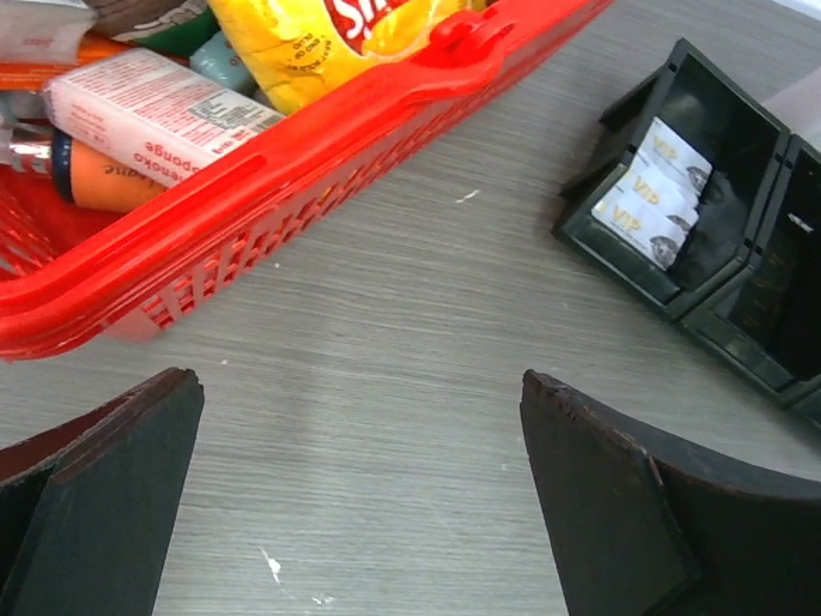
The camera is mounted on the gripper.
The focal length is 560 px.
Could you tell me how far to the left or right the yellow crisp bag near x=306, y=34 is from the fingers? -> left by 0.026 metres
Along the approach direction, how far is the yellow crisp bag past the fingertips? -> 0.185 metres
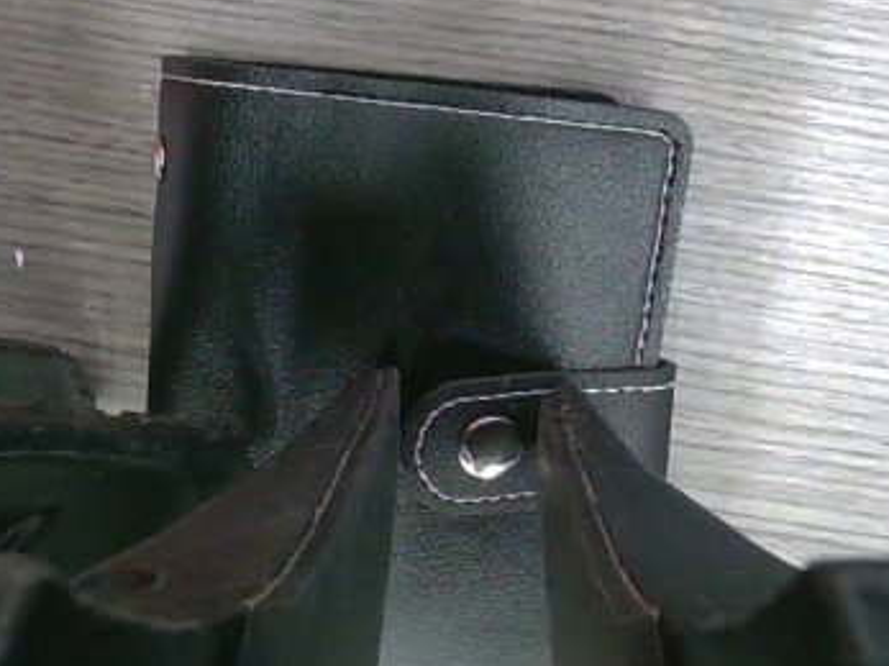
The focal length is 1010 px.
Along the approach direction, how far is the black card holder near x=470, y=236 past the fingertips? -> 0.018 metres
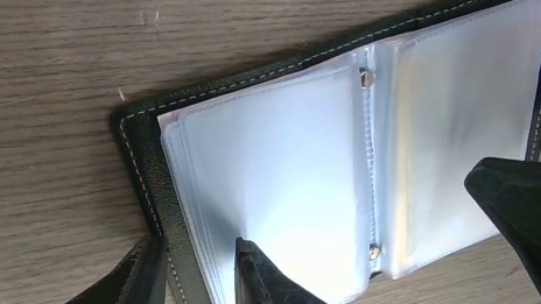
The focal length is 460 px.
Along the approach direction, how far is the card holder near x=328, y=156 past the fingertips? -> 0.024 metres
